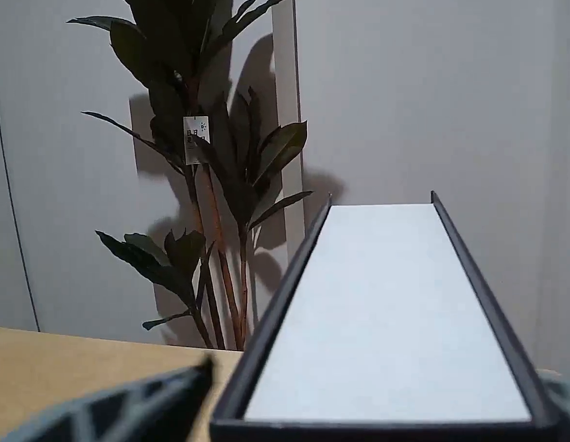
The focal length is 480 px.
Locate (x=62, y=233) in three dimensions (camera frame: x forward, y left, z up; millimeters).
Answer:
(1995, 914, -49)

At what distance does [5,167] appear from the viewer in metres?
2.013

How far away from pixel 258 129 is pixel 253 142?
0.136 feet

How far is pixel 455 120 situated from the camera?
1.397 metres

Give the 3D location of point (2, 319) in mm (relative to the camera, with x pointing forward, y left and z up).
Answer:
(1999, 1195, -404)

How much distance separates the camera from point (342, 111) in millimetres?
1513

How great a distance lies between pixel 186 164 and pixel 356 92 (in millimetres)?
579

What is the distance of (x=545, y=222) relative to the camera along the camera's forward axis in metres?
1.363

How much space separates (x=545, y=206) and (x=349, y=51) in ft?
2.563

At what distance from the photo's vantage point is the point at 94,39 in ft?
5.689

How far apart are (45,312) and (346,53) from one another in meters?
1.710

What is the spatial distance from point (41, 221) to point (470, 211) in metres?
1.702

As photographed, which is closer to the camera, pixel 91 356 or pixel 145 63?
pixel 91 356

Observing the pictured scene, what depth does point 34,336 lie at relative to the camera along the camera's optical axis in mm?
691

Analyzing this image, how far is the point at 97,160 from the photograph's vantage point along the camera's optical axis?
184.7 cm

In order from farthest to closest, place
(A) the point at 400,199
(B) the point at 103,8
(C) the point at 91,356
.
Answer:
(B) the point at 103,8 → (A) the point at 400,199 → (C) the point at 91,356

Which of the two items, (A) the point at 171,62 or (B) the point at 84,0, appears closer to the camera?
(A) the point at 171,62

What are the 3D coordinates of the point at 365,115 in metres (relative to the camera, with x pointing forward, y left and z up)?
(1.491, -0.248, 0.338)

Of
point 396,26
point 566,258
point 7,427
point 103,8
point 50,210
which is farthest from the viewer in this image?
point 50,210

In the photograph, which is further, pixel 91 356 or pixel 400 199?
pixel 400 199

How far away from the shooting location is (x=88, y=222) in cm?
193.4

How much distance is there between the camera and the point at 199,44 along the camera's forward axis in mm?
1248

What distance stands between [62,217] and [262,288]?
96.5cm
